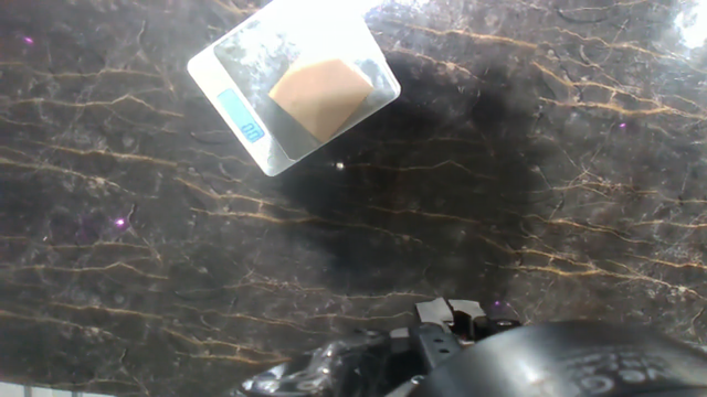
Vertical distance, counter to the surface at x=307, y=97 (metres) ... 0.07
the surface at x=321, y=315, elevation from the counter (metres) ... 0.00
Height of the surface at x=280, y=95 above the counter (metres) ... 0.07
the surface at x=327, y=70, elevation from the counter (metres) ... 0.07
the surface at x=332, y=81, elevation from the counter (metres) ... 0.07
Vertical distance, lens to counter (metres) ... 0.40
